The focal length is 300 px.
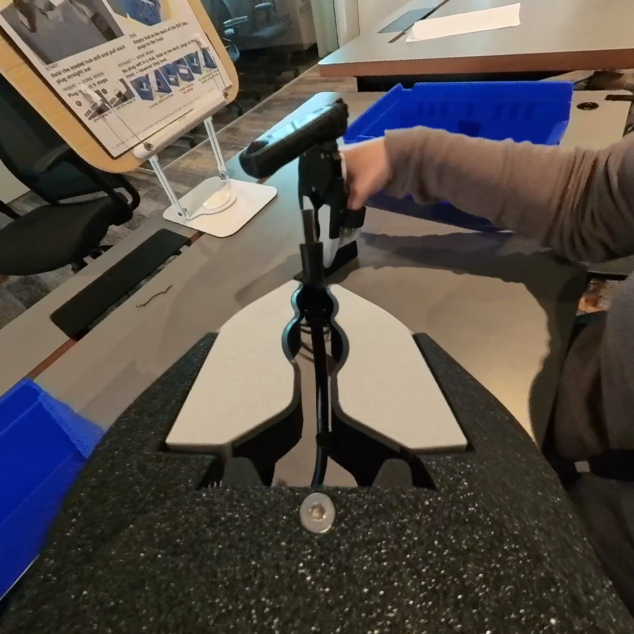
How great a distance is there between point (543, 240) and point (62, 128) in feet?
2.02

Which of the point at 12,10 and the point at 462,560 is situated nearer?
the point at 462,560

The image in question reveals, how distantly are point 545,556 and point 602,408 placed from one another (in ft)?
0.87

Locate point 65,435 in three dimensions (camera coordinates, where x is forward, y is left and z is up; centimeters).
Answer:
(33.7, 28.2, -13.2)

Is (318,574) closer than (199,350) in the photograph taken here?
Yes

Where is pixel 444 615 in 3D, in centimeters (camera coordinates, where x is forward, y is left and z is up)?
(4.0, -1.7, -3.9)

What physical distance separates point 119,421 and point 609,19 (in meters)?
1.12

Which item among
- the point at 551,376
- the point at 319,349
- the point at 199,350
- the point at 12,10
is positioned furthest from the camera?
the point at 12,10

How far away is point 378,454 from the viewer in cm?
6.8

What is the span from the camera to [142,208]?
220.1 centimetres

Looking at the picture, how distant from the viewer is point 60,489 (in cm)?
32.7

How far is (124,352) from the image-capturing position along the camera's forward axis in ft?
1.41

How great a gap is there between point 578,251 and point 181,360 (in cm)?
41.3

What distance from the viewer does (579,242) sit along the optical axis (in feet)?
1.03

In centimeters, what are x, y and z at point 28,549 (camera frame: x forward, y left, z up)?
(29.9, 28.3, -22.6)

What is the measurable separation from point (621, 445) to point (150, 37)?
729 millimetres

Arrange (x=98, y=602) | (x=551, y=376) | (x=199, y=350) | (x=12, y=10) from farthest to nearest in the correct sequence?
(x=12, y=10), (x=551, y=376), (x=199, y=350), (x=98, y=602)

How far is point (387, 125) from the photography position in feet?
1.87

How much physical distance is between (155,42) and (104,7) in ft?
0.22

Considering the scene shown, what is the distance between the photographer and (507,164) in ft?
1.02

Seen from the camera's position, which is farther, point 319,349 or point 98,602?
point 319,349

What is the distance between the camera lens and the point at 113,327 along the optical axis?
0.46 metres

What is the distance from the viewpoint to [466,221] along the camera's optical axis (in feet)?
1.47
